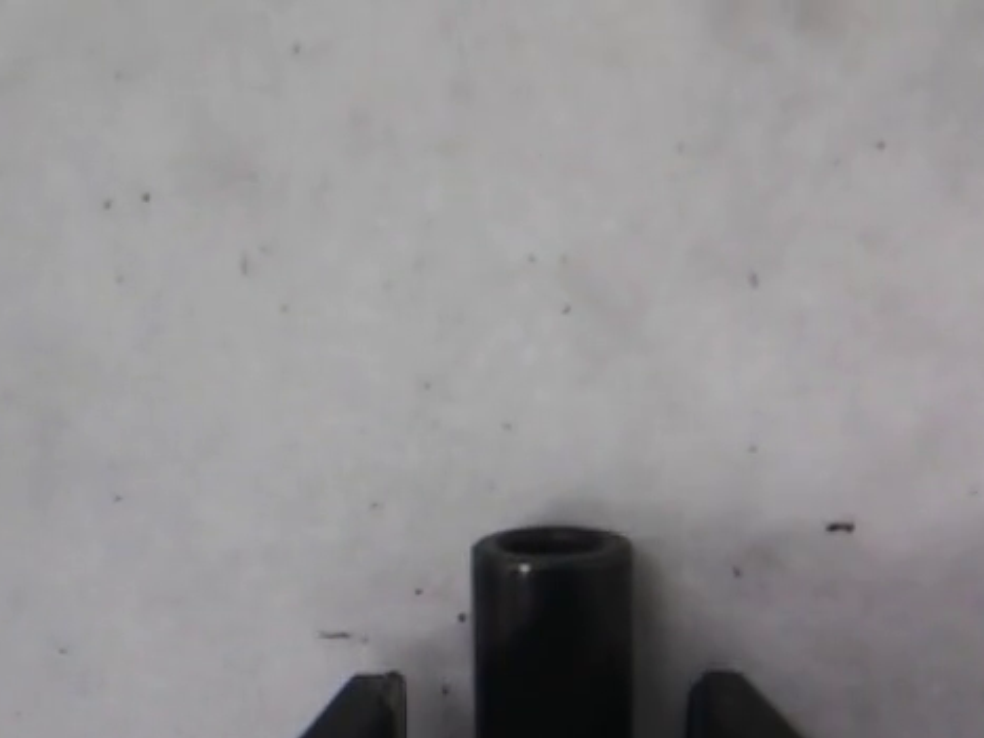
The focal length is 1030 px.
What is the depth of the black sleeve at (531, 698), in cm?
11.1
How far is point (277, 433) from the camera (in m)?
0.12
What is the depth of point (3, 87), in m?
0.12
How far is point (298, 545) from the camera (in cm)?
12.6
